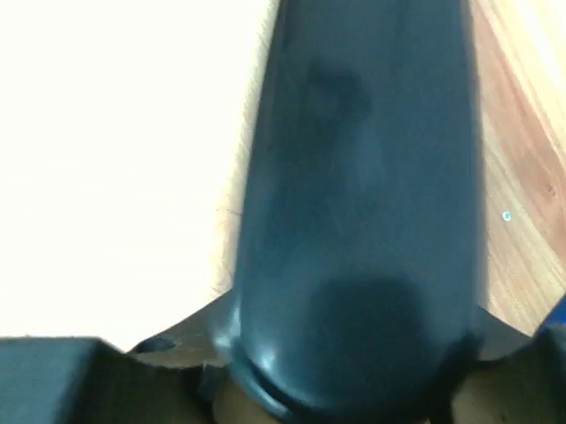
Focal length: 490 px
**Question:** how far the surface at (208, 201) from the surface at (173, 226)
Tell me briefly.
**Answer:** They're about 1.5cm apart.

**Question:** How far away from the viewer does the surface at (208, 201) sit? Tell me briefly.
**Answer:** 16.4cm from the camera.

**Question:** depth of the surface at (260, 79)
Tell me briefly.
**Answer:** Looks like 15.4cm.

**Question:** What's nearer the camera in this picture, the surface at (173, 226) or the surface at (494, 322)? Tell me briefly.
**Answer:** Pretty sure it's the surface at (494, 322).

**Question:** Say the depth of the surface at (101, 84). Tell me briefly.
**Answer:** 16.2cm.

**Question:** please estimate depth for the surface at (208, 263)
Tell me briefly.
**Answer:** The surface at (208, 263) sits about 16.8cm away.

